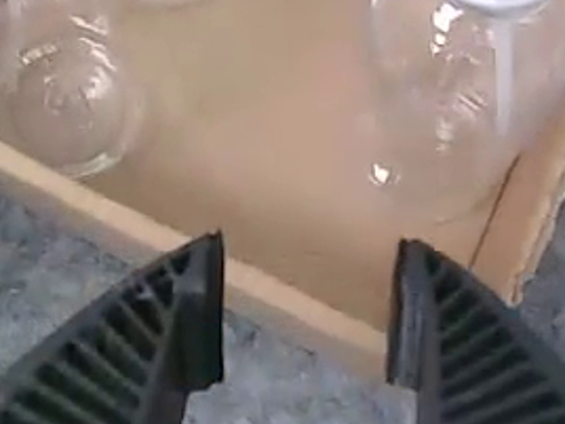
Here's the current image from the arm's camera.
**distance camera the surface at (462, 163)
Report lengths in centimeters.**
20.5

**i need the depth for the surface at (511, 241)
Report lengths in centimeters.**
20.4

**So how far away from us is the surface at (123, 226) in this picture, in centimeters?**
18.5

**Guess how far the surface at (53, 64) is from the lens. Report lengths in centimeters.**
19.8

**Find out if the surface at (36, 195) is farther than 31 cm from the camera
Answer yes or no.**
no

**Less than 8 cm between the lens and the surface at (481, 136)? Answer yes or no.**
no

